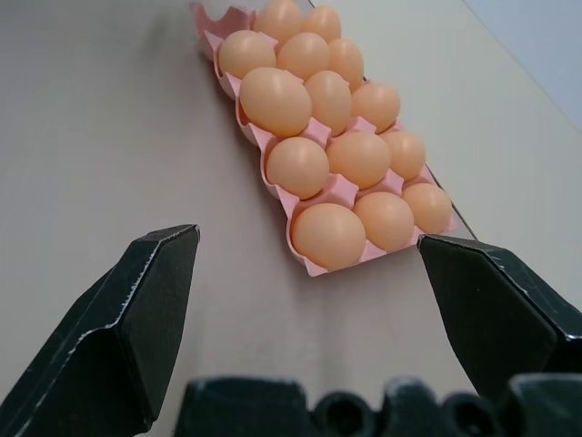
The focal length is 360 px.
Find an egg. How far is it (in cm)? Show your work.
Pixel: (328, 234)
Opposite edges: (299, 215), (360, 254)
Size in pixels = sqrt((360 - 299)**2 + (254 - 215)**2) = 72 px
Physical size ~ 4.2 cm
Distance = focal length * physical size / size in pixels = 360 * 4.2 / 72 = 21.0 cm
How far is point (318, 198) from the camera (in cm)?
22.4
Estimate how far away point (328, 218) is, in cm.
20.2
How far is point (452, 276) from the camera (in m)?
0.09
